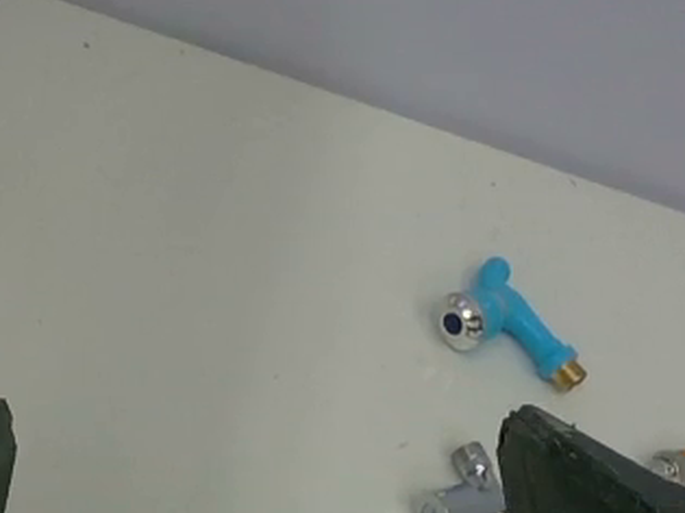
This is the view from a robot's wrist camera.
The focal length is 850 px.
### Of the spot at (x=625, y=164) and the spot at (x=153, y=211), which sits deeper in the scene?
The spot at (x=625, y=164)

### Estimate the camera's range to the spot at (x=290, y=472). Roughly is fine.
Roughly 47 cm

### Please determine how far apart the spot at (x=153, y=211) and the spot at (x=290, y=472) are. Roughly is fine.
Roughly 21 cm

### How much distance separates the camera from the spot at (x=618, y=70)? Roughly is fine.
Roughly 70 cm

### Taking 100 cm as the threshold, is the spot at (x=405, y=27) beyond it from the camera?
No

